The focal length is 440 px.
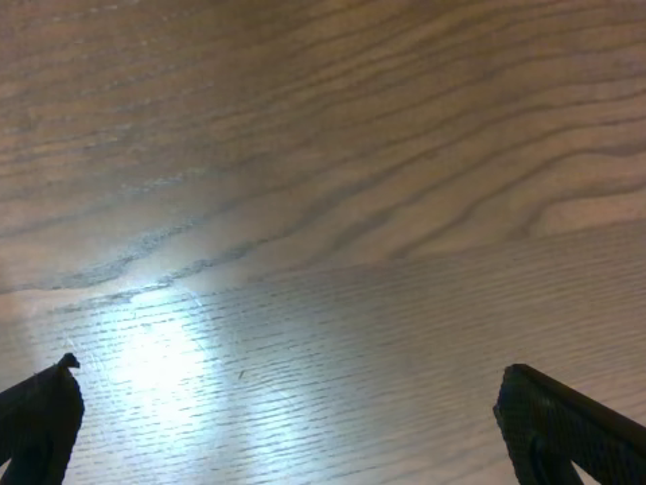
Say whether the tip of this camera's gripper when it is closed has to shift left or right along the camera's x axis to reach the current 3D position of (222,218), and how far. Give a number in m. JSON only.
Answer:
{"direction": "left", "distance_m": 0.044}

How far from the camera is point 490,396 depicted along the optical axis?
11.15 inches

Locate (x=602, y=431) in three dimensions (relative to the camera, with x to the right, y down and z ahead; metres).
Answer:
(0.041, 0.028, 0.069)

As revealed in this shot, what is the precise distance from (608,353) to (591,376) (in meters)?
0.018

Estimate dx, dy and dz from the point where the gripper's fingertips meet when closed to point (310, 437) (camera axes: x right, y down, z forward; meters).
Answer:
(0.000, 0.088, 0.180)

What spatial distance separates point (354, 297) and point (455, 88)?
0.120 metres

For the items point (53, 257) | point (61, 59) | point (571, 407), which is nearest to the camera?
point (571, 407)

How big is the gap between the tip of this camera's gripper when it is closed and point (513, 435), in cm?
4.7

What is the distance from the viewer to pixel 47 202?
210 mm

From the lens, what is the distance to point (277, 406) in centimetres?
26.5

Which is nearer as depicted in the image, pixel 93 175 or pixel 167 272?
pixel 93 175

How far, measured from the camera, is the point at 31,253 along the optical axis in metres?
0.217

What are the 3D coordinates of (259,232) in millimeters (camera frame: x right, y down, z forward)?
(-34, -5, 230)

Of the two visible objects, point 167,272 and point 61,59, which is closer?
point 61,59

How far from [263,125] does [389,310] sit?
125 millimetres

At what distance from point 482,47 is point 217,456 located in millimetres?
275

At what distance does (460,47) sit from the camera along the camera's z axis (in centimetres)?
21.6

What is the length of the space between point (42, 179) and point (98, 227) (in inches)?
1.39

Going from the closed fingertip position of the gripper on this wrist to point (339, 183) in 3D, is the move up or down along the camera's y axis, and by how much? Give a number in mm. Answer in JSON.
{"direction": "up", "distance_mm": 65}

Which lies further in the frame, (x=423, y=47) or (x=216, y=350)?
(x=216, y=350)

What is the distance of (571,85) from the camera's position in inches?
9.00

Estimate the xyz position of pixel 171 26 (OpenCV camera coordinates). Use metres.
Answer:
(-0.070, -0.100, 0.195)

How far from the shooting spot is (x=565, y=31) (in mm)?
220

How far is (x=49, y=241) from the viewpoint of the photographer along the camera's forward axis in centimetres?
21.6

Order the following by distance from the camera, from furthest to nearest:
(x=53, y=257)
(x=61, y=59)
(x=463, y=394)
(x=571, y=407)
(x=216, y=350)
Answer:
(x=463, y=394), (x=216, y=350), (x=53, y=257), (x=61, y=59), (x=571, y=407)

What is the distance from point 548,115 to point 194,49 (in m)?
0.180

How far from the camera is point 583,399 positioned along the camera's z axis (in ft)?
0.262
